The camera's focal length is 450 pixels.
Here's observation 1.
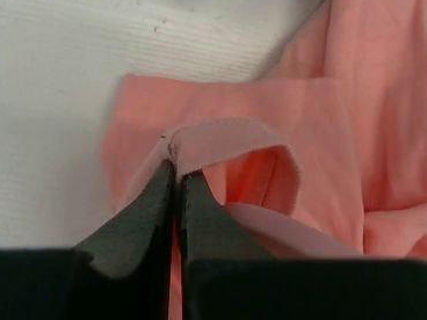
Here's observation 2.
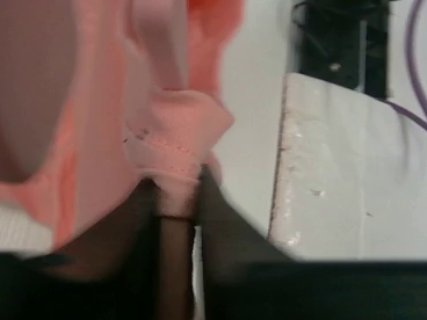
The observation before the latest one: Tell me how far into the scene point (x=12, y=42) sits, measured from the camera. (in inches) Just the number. 9.6
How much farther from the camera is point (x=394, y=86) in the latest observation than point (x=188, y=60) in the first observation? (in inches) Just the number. 9.7
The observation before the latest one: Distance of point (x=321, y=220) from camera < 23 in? Yes
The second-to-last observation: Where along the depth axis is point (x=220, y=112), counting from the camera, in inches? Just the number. 10.1
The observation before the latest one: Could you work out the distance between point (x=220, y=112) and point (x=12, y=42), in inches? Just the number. 4.8
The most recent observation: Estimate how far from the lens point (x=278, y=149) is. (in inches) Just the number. 17.6
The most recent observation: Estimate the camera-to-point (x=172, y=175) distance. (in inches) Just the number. 4.7
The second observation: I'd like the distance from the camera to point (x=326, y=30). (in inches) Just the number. 19.4
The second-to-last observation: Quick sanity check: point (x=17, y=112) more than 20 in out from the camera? No
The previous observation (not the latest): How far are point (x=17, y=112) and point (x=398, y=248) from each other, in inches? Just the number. 8.6
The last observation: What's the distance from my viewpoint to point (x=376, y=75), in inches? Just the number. 20.2
